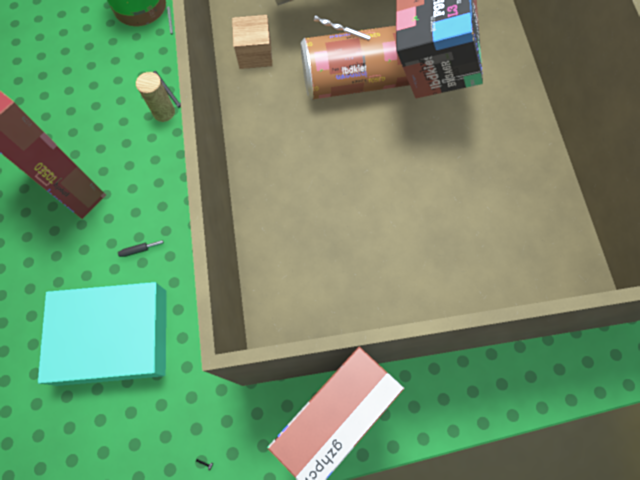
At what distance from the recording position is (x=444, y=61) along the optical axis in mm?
479

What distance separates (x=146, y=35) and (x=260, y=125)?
7.87 inches

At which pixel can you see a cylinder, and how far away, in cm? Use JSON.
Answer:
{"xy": [155, 96], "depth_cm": 56.0}

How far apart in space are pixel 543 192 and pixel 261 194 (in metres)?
0.310

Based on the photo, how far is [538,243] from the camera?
547 mm

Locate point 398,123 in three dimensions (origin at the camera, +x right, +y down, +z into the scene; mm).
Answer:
(91, -135, 597)

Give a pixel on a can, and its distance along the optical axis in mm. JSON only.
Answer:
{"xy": [351, 63], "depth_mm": 554}

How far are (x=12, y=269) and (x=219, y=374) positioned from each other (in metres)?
0.312

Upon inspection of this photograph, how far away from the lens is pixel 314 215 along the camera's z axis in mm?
561

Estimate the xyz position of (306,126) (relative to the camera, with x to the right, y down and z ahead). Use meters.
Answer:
(-0.016, -0.132, 0.598)

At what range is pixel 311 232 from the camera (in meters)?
0.555

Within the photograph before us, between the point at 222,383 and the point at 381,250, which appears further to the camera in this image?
the point at 381,250

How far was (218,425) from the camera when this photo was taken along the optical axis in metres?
0.495

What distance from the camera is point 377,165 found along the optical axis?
580 millimetres

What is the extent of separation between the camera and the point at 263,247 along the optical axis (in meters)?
0.550

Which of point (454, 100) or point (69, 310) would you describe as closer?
point (69, 310)

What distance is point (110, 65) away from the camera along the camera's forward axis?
2.079 ft

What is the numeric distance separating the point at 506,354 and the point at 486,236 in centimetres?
12.4

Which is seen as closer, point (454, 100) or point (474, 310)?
point (474, 310)
